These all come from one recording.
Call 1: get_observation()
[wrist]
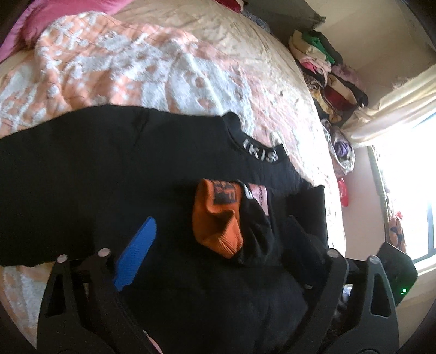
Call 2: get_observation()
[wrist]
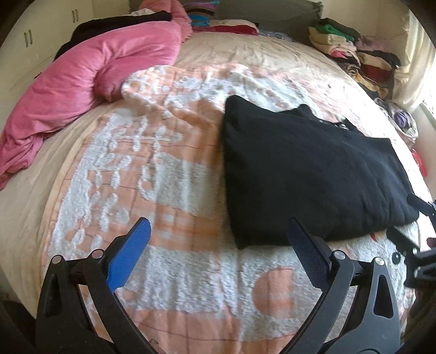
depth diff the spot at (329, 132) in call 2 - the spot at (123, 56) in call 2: -7.5 centimetres
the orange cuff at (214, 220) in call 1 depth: 16.7 centimetres
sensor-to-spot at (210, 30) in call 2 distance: 106.9 centimetres
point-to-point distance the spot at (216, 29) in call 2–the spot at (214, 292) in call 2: 165.6 centimetres
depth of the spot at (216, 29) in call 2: 106.1 centimetres
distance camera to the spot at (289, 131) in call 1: 42.0 centimetres
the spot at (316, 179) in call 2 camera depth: 18.0 centimetres
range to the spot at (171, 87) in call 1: 22.7 centimetres
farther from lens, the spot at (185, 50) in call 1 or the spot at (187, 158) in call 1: The spot at (185, 50) in call 1
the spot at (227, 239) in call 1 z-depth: 16.2 centimetres
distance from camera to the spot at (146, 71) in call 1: 21.0 centimetres
